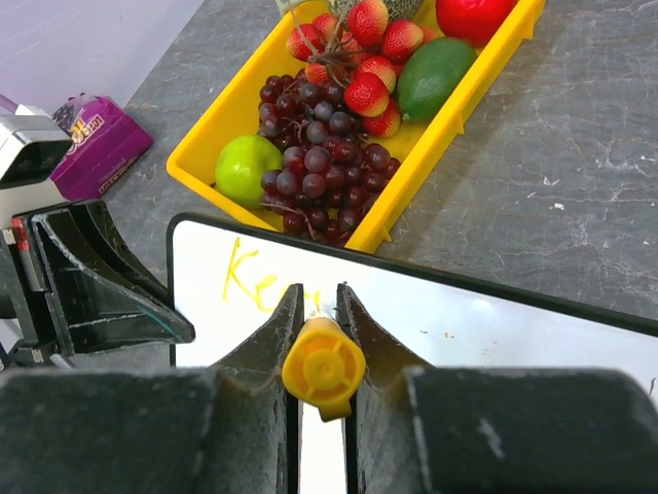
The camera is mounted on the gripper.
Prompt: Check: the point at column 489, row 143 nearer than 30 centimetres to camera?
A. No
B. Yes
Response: A

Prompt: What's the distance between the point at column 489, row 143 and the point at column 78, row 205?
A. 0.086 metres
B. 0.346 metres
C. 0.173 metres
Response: B

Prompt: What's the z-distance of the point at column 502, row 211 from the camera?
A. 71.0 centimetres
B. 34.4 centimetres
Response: B

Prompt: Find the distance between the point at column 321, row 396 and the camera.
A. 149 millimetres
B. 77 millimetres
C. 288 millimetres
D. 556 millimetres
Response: B

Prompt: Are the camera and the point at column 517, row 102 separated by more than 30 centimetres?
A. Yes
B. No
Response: A

